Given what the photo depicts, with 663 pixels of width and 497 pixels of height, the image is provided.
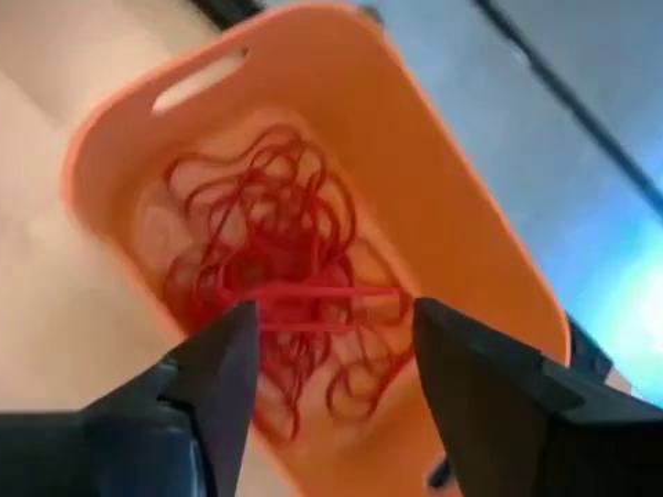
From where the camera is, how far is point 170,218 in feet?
0.74

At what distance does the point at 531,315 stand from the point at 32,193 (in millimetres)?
249

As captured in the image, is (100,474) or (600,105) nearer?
(100,474)

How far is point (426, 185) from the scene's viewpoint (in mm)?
228

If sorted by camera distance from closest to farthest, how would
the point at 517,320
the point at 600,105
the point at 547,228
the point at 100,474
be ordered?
the point at 100,474
the point at 517,320
the point at 547,228
the point at 600,105

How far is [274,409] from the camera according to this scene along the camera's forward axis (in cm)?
23.6

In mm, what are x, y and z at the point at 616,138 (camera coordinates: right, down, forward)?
(710, -275, 1194)

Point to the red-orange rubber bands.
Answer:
(276, 262)

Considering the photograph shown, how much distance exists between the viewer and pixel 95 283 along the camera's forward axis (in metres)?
0.21

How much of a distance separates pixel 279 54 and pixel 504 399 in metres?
0.18

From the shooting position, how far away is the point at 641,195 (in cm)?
119.5

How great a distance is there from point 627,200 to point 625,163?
0.10 metres

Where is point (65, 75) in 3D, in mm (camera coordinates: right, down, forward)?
(-134, -87, 214)

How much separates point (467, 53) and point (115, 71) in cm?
93.7

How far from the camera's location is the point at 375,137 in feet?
0.76

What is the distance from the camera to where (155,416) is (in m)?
0.06

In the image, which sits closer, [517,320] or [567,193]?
[517,320]

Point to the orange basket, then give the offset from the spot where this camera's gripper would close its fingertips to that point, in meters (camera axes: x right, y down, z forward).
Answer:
(455, 207), offset (0.059, -0.039, 0.115)

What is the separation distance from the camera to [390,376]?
0.859ft
